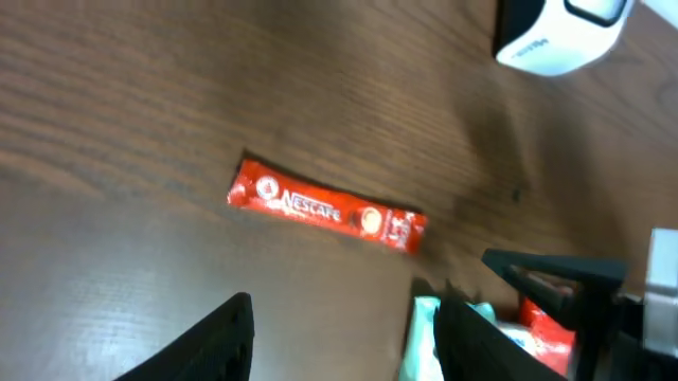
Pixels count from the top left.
What distance lies between the small red sachet at (267, 192) and the tips of the gripper, in cm?
16.0 centimetres
